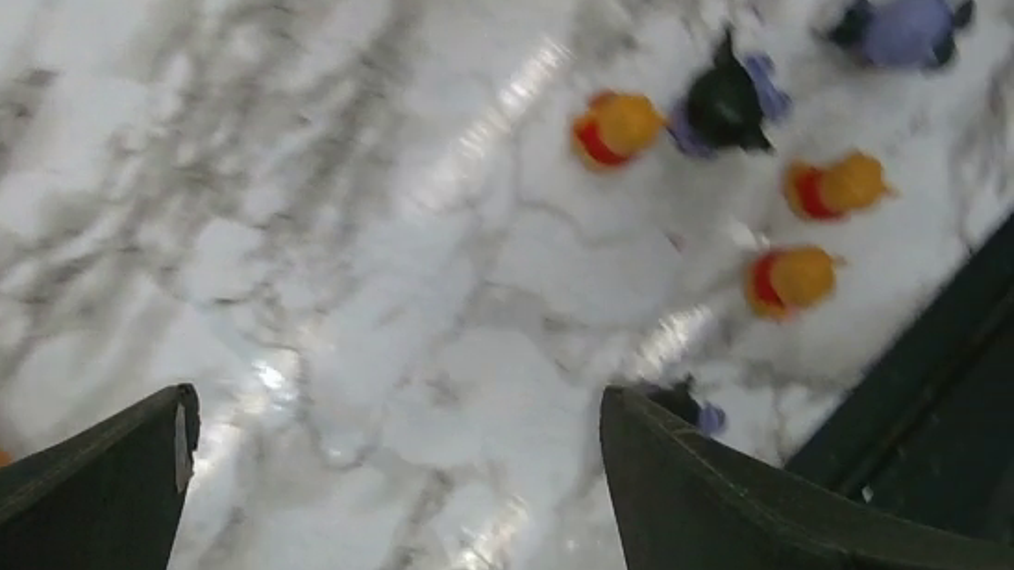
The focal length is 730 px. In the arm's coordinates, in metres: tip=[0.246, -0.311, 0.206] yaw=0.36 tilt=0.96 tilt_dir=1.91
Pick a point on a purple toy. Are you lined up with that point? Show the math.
Purple toy: at (909, 30)
Spot straight below the gripper: (403, 386)
Error right in the image ≈ 0.220 m
Error up in the image ≈ 0.153 m
Image right, in the arm's axes = (cos(yaw), sin(yaw)) = (cos(0.36), sin(0.36)) = (0.936, 0.352)
Image up, in the arm's axes = (-sin(yaw), cos(yaw)) = (-0.352, 0.936)
Move = error right * image right + error up * image up = 0.220 * (0.936, 0.352) + 0.153 * (-0.352, 0.936) = (0.152, 0.221) m
Target = tip + move = (0.246, -0.311) + (0.152, 0.221) = (0.398, -0.090) m
Length of the move = sqrt(0.152^2 + 0.221^2) = 0.268 m
Lined up (within 0.02 m)? 0.268 >= 0.02, so no
